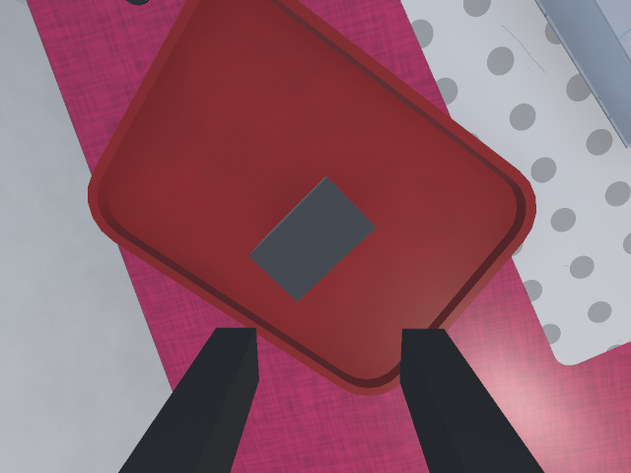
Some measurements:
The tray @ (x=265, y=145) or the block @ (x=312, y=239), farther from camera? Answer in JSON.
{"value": "tray"}
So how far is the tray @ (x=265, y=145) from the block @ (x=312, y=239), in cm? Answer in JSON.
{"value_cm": 8.1}
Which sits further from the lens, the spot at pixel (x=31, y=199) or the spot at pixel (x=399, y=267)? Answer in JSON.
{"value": "spot at pixel (x=31, y=199)"}
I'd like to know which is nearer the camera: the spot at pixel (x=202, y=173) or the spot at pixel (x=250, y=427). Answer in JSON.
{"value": "spot at pixel (x=202, y=173)"}
